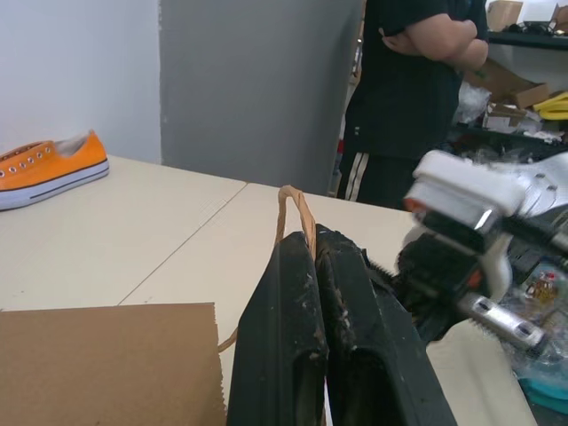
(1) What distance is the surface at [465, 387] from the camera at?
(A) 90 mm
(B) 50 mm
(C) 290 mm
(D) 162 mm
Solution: C
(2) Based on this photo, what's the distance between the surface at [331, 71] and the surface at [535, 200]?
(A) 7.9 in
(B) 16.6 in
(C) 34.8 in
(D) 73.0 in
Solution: C
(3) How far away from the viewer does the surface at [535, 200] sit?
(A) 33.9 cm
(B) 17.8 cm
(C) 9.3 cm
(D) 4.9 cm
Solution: B
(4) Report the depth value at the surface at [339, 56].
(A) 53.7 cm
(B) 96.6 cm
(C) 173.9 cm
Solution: B
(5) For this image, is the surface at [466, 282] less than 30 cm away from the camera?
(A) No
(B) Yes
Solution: B
